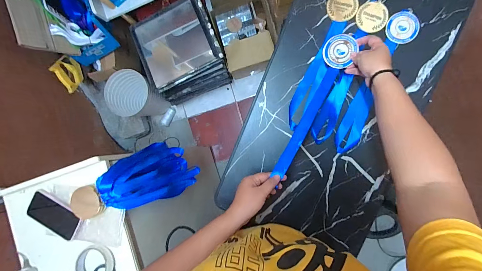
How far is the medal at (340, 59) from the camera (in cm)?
54.3
